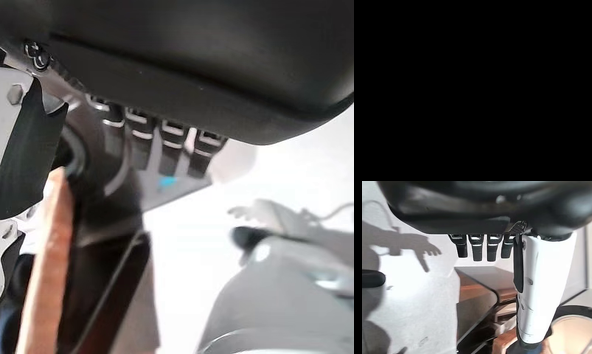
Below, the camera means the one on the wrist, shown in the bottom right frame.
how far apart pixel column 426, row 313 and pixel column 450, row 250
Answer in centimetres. Approx. 30.2 centimetres
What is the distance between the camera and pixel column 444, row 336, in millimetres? Approx. 635 millimetres
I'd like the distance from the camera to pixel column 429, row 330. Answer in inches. Approx. 23.6 inches
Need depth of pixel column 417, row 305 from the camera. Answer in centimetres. Approx. 56.9 centimetres
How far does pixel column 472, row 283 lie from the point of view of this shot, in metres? Approx. 0.691 metres
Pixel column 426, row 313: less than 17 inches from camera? No
